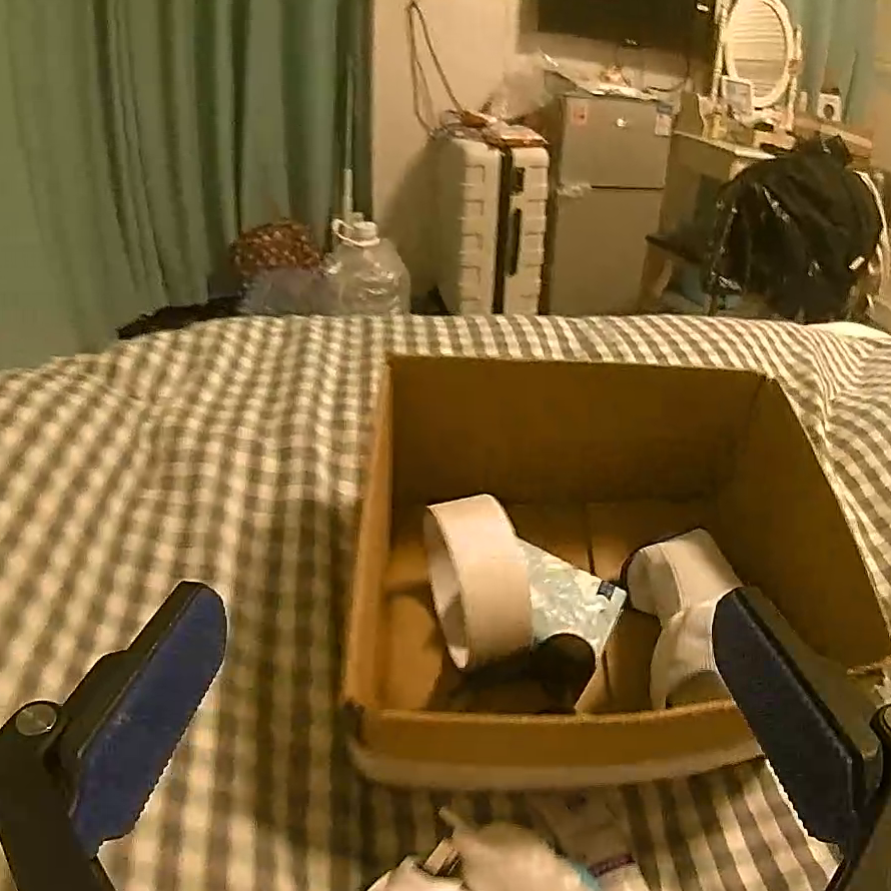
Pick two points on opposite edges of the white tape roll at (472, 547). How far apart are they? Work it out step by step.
True size: about 7.2 cm
Edges: (463, 499), (495, 660)
Size in pixels = sqrt((495 - 463)^2 + (660 - 499)^2) = 164 px
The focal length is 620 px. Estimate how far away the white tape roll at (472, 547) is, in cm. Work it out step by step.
Distance = focal length * true size / size in pixels = 620 * 7.2 / 164 = 27.2 cm
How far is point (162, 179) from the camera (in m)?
1.79
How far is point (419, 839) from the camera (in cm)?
22.1
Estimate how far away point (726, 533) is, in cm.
34.7
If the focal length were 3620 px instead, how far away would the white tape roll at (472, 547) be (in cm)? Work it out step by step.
Distance = focal length * true size / size in pixels = 3620 * 7.2 / 164 = 158.9 cm
